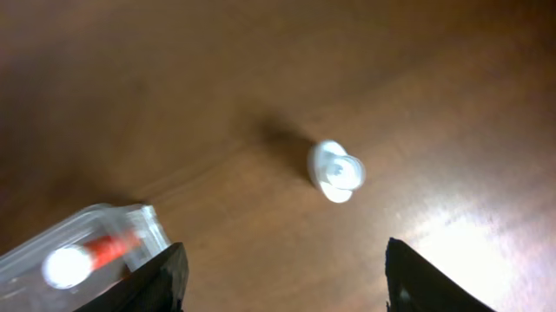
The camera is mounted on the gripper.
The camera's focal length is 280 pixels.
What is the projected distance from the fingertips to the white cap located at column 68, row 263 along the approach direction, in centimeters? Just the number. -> 10.4
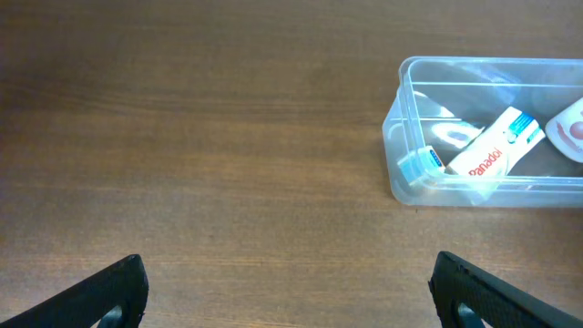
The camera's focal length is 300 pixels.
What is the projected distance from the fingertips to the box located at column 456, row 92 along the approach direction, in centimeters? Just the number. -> 26.6
